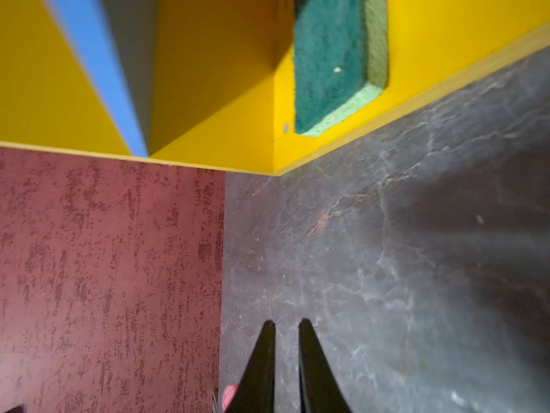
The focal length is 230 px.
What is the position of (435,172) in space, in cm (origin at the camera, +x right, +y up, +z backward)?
(7.6, 1.5, -10.7)

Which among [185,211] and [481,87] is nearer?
[481,87]

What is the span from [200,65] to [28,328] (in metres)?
0.56

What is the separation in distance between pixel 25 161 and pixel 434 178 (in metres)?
0.67

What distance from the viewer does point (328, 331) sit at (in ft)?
0.58

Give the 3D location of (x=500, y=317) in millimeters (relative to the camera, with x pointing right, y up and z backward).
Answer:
(84, -39, -83)

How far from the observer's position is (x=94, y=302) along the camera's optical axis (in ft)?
1.62

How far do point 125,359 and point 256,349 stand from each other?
0.59m

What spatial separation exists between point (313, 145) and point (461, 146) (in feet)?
0.34

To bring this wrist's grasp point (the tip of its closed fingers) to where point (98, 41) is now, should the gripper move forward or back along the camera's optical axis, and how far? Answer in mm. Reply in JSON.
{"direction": "back", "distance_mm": 18}

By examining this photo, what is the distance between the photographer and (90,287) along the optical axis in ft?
1.62

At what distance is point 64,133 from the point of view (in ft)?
0.61

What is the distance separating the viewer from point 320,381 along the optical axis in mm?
64

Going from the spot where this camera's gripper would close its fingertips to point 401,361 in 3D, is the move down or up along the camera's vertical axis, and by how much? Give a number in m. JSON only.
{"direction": "down", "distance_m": 0.027}

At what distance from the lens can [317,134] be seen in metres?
0.17

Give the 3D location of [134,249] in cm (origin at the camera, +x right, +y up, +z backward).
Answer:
(-31.2, -8.9, -52.9)

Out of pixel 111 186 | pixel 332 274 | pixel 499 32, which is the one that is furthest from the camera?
pixel 111 186

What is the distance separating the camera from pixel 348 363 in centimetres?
15.5

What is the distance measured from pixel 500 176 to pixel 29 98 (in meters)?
0.29

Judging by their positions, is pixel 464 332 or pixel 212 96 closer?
pixel 464 332

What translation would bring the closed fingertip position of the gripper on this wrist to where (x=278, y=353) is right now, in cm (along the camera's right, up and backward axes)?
(0.2, -10.0, -15.8)

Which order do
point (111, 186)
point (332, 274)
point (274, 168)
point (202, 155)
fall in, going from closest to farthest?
point (332, 274), point (202, 155), point (274, 168), point (111, 186)

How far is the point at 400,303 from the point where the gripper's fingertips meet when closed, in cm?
6.9

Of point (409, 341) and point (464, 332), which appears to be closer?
point (464, 332)

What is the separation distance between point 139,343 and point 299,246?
19.56 inches

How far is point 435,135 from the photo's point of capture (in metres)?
0.11

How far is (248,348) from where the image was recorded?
0.34m
